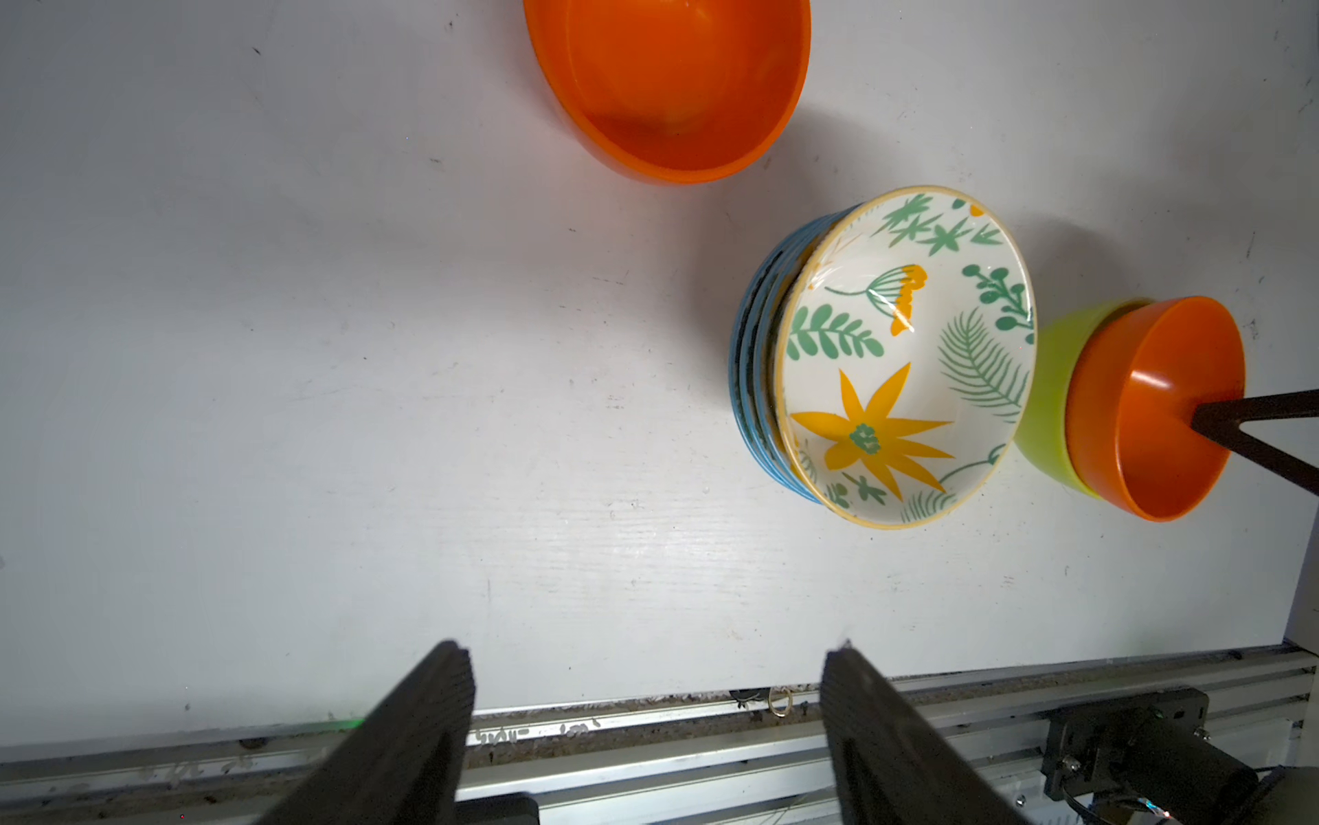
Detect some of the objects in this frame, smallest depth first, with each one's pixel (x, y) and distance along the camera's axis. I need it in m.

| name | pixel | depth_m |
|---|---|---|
| orange bowl | [671, 91] | 0.215 |
| floral plate | [904, 354] | 0.223 |
| green bowl | [1040, 436] | 0.271 |
| orange bowl | [1137, 386] | 0.280 |

